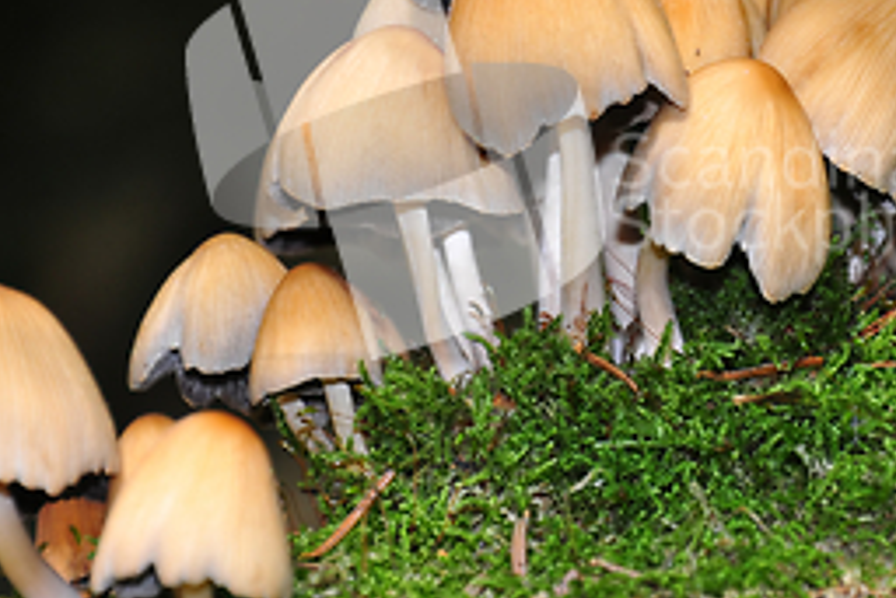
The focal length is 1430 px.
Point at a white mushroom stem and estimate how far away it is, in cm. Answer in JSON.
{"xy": [579, 225], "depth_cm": 15.2}
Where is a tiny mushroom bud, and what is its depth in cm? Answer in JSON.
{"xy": [201, 529], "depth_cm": 11.4}
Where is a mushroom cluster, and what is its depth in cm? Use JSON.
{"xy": [561, 162], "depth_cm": 15.1}
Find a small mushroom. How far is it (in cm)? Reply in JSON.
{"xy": [558, 64], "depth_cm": 13.8}
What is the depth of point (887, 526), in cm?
13.6
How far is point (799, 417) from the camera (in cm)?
14.8
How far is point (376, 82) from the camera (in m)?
0.140
